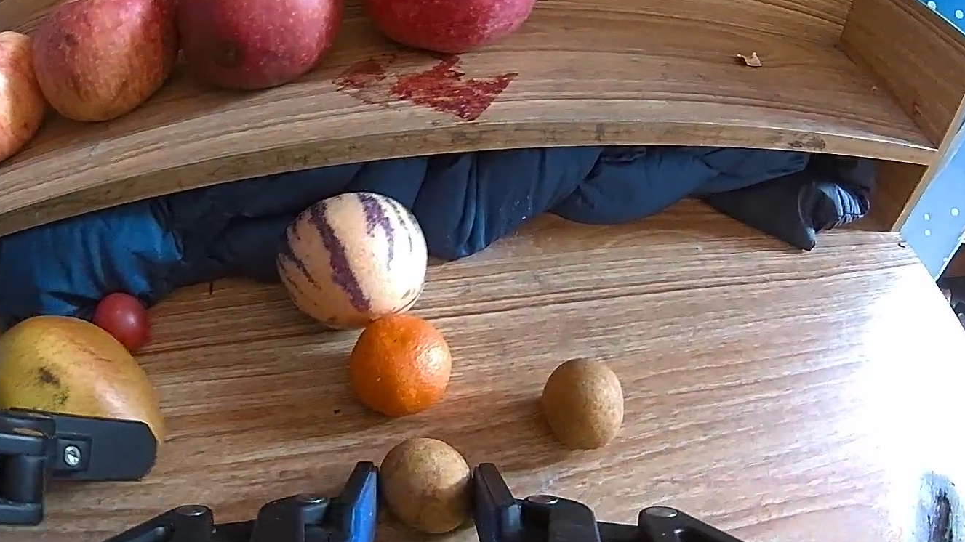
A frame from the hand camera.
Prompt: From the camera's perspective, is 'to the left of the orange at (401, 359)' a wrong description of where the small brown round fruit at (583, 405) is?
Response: Yes

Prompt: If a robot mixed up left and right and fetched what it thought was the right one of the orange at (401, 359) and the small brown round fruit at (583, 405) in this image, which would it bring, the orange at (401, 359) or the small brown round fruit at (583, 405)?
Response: The orange

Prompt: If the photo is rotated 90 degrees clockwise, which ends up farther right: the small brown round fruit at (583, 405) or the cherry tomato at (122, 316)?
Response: The cherry tomato

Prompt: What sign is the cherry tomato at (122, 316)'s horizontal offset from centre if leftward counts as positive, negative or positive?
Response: Positive

